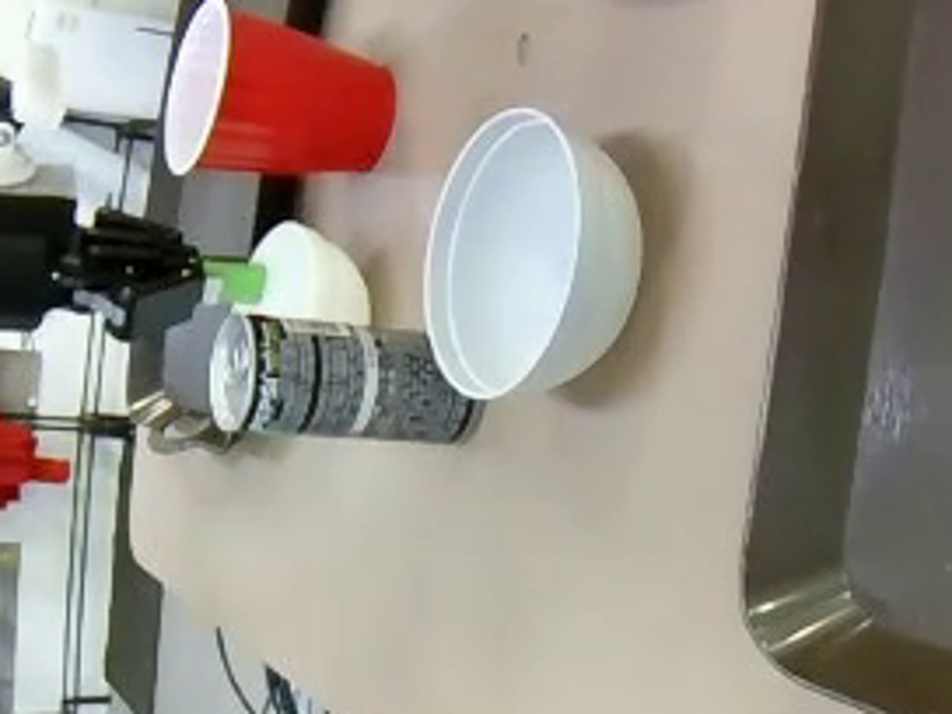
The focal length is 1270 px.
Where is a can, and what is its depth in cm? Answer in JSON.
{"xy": [288, 376], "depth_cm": 51.7}
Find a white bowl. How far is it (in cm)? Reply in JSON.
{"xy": [537, 225], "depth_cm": 52.7}
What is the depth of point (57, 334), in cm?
374.5
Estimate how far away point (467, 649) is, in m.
0.588
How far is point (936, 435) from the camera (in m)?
0.365
